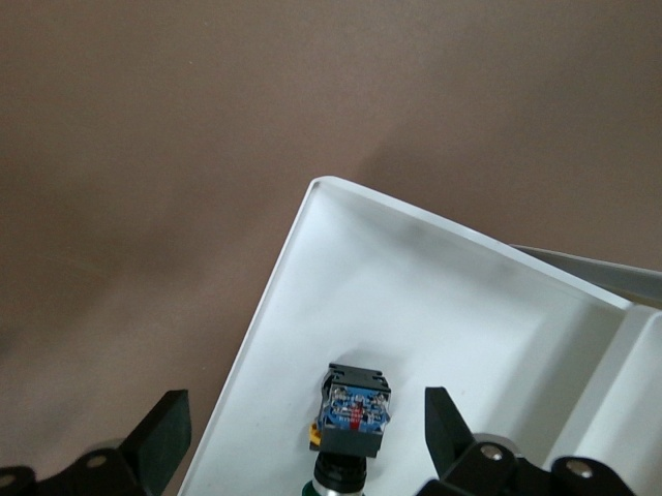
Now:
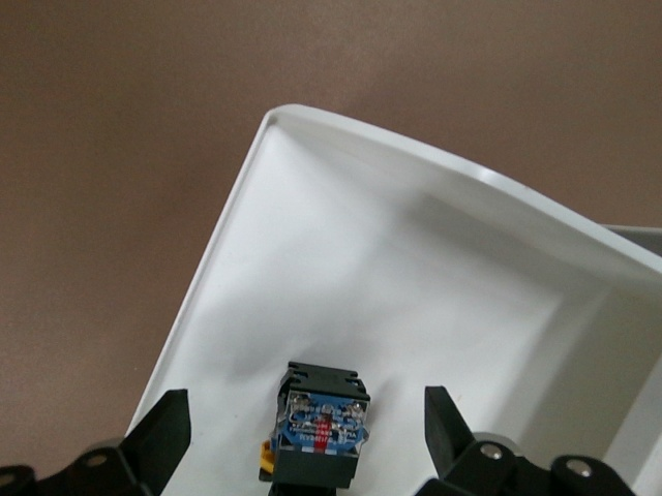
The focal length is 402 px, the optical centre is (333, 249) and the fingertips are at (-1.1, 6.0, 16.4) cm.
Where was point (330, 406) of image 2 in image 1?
[361, 396]
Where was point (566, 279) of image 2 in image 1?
[547, 299]
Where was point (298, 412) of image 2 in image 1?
[338, 400]
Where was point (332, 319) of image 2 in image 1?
[363, 332]
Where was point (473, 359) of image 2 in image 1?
[474, 361]
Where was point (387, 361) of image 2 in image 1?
[405, 363]
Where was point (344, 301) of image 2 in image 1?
[372, 316]
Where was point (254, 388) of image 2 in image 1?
[304, 383]
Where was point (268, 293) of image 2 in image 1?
[314, 312]
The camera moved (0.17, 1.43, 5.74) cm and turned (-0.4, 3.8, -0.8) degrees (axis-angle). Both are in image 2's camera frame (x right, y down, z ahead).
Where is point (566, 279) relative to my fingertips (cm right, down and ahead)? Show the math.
In image 1: (547, 299)
Lens distortion: small
Without the rotation = (547, 299) rotated by (0.4, -3.8, 0.8) degrees = (513, 297)
Disparity in x = 513 − 566 = -53 px
Pixels from centre = 513 − 333 = 180 px
Depth = (focal length × move right − pixels from centre × move ahead) ÷ disparity = (402 × 0.17 − 180 × 5.74) ÷ (-53) = (68.34 − 1033.2) ÷ (-53) = -964.86 ÷ (-53) = 18.2 cm
Right of the camera ≈ 10.7 cm
Down from the camera ≈ 1.4 cm
From the fingertips = (right, down, depth) − fingertips = (10.7, 1.4, 18.2) − (-1.1, 6.0, 16.4) = (11.8, -4.6, 1.8) cm
Would the fingertips close on that exact spot? no
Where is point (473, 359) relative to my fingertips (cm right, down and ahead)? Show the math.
In image 1: (474, 361)
Lens distortion: small
Without the rotation = (474, 361) rotated by (0.4, -3.8, 0.8) degrees = (443, 357)
Disparity in x = 443 − 473 = -30 px
Pixels from centre = 443 − 333 = 110 px
Depth = (focal length × move right − pixels from centre × move ahead) ÷ disparity = (402 × 0.17 − 110 × 5.74) ÷ (-30) = (68.34 − 631.4) ÷ (-30) = -563.06 ÷ (-30) = 18.8 cm
Right of the camera = (x − centre x) × depth ÷ focal length = (473 − 333) × 18.8 ÷ 402 = 6.5 cm
Down from the camera = (y − centre y) × depth ÷ focal length = (359 − 249) × 18.8 ÷ 402 = 5.1 cm
From the fingertips = (right, down, depth) − fingertips = (6.5, 5.1, 18.8) − (-1.1, 6.0, 16.4) = (7.6, -0.9, 2.4) cm
Would the fingertips close on that exact spot? no
